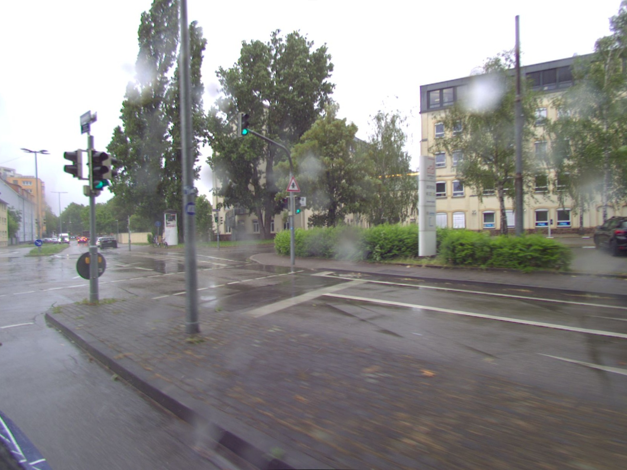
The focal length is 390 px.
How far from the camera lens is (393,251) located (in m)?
16.4

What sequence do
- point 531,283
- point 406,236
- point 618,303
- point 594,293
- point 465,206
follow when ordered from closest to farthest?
point 618,303
point 594,293
point 531,283
point 406,236
point 465,206

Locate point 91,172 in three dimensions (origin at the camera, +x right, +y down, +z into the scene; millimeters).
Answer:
(-4574, -1244, 8067)

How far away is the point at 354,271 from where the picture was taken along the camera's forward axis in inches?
574

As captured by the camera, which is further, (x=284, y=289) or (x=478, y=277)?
(x=478, y=277)

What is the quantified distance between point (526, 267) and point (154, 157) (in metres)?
49.9

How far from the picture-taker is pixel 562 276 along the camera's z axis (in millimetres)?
11131

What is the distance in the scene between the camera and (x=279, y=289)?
10218mm

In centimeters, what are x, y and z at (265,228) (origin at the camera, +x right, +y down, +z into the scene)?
(-648, -77, 5232)

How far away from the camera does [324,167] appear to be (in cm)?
2728

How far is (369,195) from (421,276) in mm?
18632

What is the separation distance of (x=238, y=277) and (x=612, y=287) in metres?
10.7

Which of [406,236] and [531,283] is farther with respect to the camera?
[406,236]

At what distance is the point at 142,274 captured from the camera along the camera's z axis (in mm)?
15173

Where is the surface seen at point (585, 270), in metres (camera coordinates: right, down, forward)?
(8.21, 1.03, 11.75)

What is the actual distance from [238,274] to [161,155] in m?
40.2

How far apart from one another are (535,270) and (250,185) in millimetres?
44388

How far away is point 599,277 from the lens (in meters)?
10.7

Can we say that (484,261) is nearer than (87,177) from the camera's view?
No

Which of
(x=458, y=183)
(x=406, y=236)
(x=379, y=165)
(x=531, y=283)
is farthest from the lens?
(x=379, y=165)

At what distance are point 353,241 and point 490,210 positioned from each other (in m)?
34.7

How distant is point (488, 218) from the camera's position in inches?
1843

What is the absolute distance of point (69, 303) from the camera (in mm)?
9127
